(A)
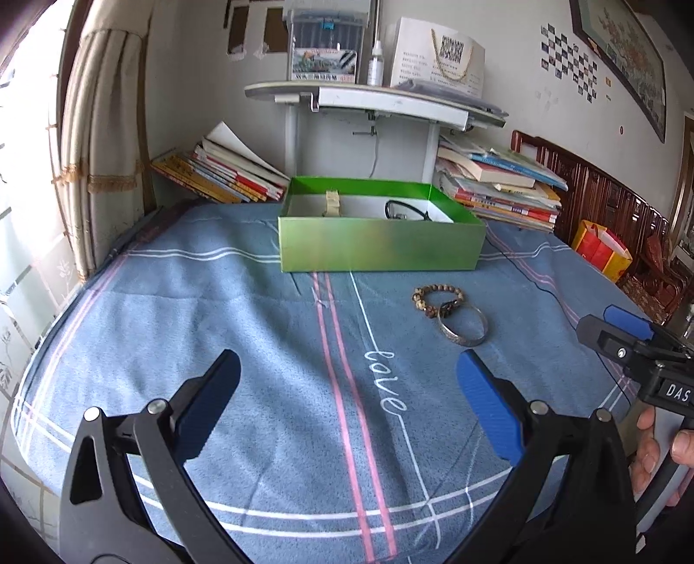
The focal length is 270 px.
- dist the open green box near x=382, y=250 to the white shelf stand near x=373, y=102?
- 22.5 cm
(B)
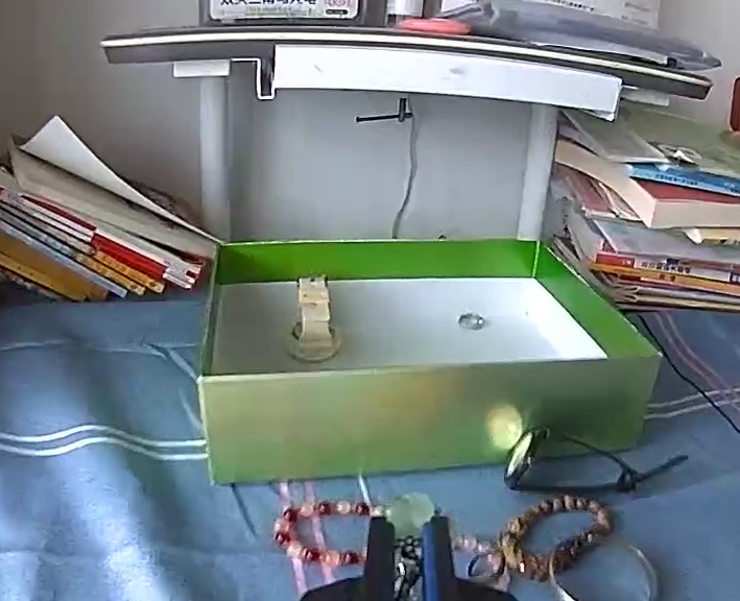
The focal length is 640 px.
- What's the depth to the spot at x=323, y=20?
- 50.7 cm
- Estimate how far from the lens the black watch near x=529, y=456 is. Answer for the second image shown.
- 34.7 cm
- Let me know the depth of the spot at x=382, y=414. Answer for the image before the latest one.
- 18.2 cm
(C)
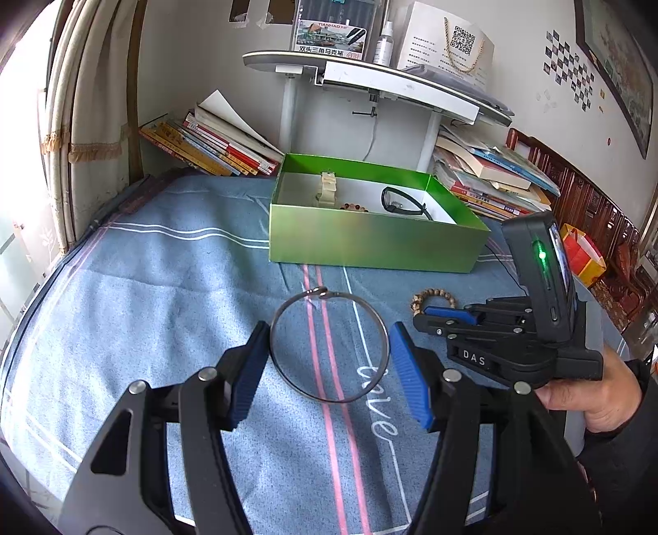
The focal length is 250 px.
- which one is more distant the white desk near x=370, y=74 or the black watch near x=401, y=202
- the black watch
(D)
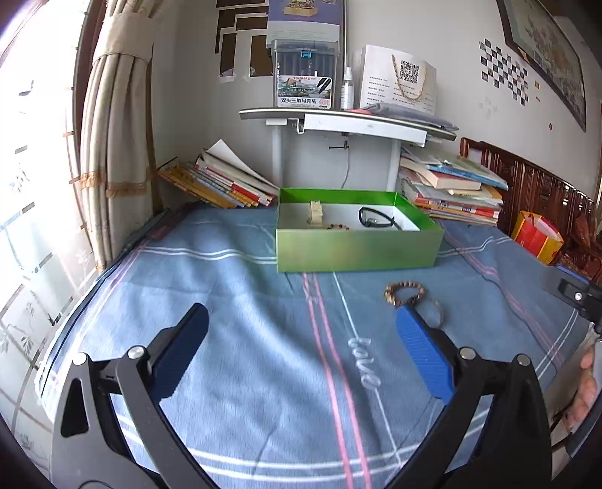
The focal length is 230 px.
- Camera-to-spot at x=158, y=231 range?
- 44.9 cm
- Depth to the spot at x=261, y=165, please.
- 66.6 cm
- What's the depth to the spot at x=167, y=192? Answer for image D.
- 53.0 cm
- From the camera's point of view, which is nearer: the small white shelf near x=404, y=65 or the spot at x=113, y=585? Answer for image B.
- the spot at x=113, y=585
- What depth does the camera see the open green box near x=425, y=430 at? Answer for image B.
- 35.9 cm
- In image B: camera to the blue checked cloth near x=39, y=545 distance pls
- 29.7 cm
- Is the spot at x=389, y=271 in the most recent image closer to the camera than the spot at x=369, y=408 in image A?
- no
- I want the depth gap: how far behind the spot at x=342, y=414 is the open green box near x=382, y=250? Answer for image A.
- 14.7 cm
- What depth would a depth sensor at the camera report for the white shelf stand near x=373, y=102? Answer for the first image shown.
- 33.5 cm
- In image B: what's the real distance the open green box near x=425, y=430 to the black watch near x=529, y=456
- 6.2 cm
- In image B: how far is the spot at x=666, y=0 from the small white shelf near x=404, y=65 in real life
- 51.0 cm
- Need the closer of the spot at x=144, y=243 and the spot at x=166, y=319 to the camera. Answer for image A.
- the spot at x=166, y=319
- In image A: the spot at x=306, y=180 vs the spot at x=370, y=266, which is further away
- the spot at x=306, y=180
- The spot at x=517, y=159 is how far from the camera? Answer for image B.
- 74.3 cm
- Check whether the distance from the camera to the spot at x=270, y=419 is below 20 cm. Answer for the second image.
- no
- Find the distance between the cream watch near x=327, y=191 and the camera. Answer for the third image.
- 36.0 cm
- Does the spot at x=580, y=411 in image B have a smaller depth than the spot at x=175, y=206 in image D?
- yes
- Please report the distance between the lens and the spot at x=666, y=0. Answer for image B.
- 69.1 cm
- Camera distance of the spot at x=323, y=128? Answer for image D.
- 37.1 cm
